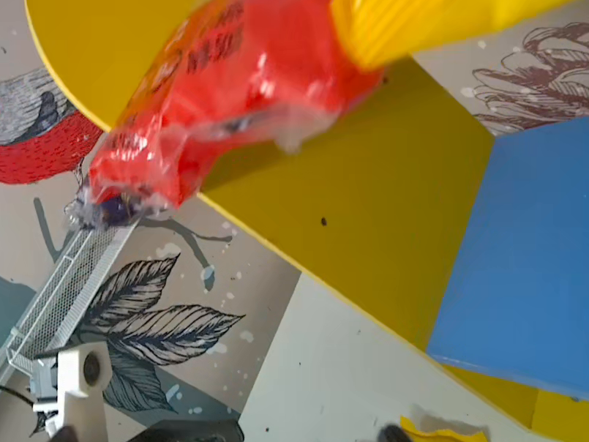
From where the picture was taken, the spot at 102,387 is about 355mm away.
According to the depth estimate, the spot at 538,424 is 471mm from the camera.
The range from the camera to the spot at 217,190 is 329mm.
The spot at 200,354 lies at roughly 875mm from the camera.
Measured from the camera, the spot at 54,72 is 275mm away.
